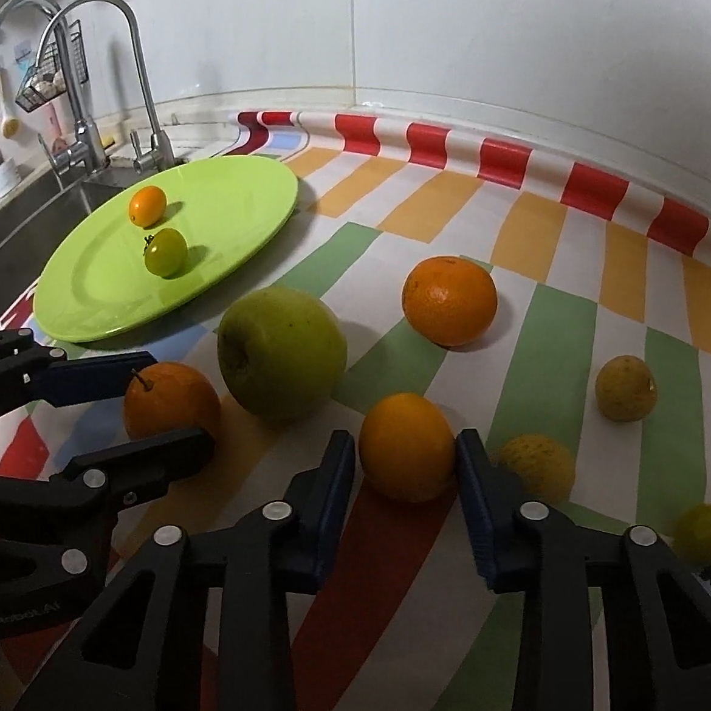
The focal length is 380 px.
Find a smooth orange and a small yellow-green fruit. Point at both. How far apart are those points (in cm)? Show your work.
Smooth orange: at (447, 295), depth ≈ 14.8 cm
Small yellow-green fruit: at (626, 394), depth ≈ 13.1 cm
Offset across the image ≈ 8.2 cm
Depth offset = 14.8 - 13.1 = 1.7 cm
Straight-line distance = sqrt(offset across the image^2 + depth offset^2) = sqrt(8.2^2 + 1.7^2) = 8.4 cm
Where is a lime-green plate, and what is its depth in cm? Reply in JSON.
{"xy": [96, 290], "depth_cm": 19.1}
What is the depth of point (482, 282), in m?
0.151
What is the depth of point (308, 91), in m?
0.311
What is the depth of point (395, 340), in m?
0.171
